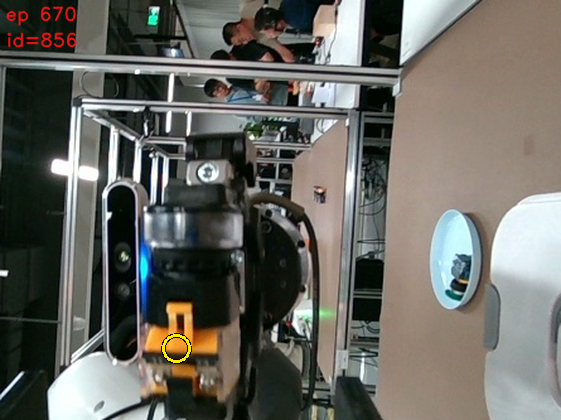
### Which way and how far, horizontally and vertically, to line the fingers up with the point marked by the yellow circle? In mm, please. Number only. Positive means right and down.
(-6, -13)

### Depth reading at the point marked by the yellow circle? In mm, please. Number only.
163

